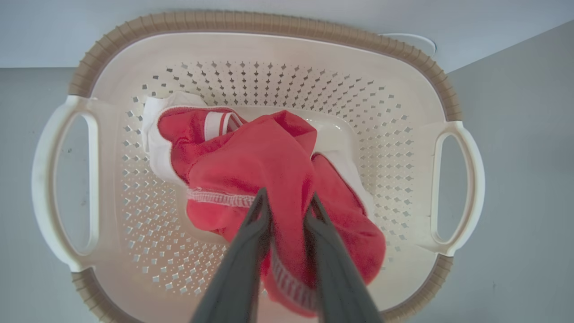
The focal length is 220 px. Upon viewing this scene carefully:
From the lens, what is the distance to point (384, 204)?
0.208 meters

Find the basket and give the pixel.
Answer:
(268, 22)

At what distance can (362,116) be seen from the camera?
0.215m

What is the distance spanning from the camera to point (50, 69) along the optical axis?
0.159 meters

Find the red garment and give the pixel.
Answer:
(260, 157)

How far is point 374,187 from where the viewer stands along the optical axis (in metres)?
0.215

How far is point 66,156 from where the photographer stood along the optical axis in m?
0.191
